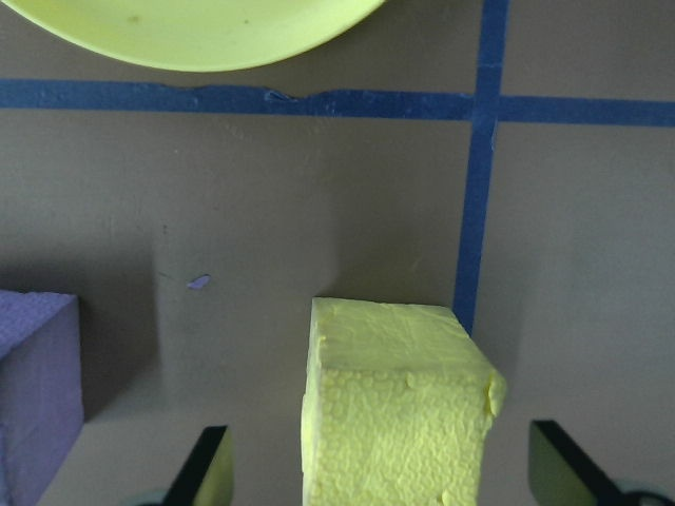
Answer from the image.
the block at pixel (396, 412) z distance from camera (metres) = 0.15
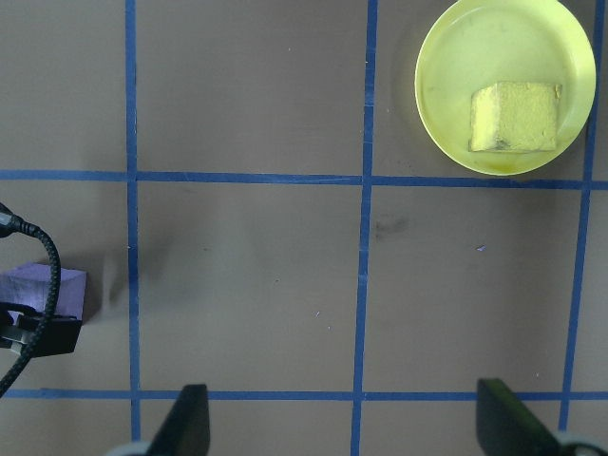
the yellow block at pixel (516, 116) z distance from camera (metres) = 0.41
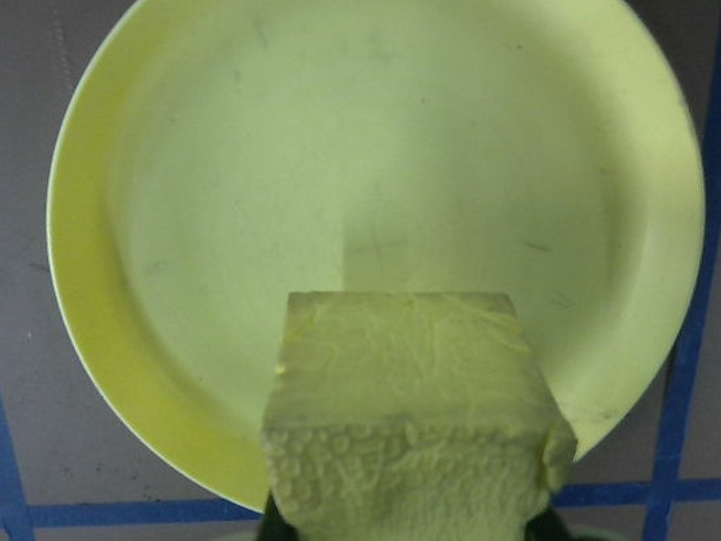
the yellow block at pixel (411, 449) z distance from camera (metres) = 0.12
